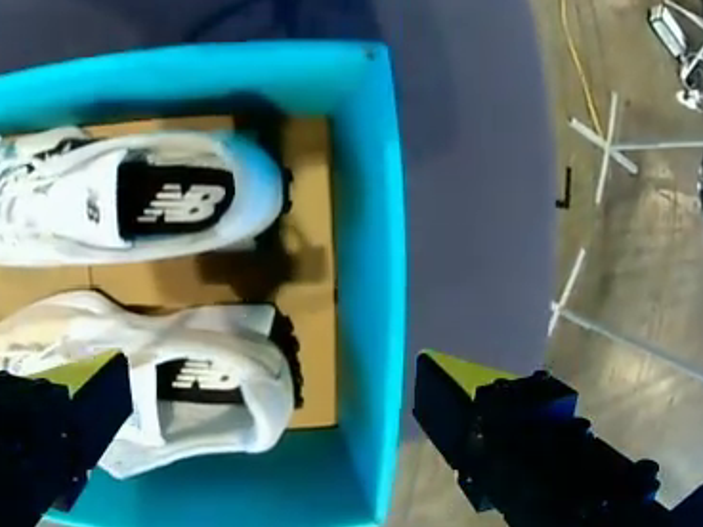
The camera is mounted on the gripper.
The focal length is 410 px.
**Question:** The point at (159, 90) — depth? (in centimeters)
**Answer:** ~20.5cm

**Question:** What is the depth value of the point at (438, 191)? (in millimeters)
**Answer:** ~352mm

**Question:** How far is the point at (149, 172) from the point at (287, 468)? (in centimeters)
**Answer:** ~26.2cm

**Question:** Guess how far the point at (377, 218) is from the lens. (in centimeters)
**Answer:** ~21.8cm

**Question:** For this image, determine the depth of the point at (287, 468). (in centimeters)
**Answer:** ~30.9cm

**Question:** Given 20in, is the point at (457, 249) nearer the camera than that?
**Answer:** Yes

